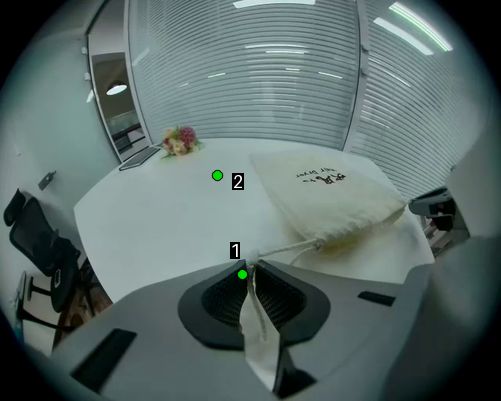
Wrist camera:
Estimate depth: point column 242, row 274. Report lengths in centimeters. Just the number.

9.2

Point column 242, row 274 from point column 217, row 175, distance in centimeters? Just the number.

23.3

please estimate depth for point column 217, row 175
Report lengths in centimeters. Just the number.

27.6

